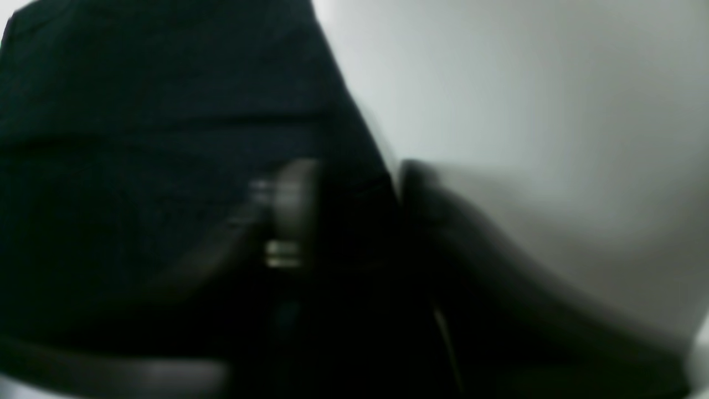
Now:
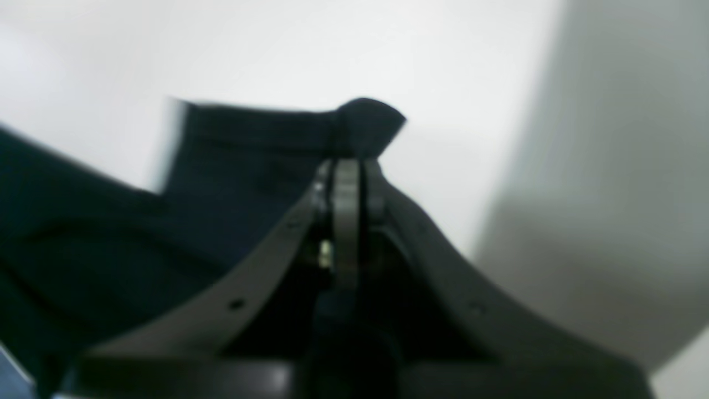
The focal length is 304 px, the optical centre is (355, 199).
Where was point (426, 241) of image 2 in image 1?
on the gripper
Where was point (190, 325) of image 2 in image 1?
on the gripper
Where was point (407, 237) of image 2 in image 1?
on the gripper
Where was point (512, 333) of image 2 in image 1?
on the gripper
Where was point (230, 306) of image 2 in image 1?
on the gripper
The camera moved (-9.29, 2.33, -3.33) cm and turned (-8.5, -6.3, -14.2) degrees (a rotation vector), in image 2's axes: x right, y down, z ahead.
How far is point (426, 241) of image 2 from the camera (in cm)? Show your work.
In image 1: it moves with the camera, so can't triangulate
Estimated depth ~ 7.6 cm
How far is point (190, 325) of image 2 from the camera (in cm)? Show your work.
In image 1: it moves with the camera, so can't triangulate
Estimated depth ~ 5.3 cm
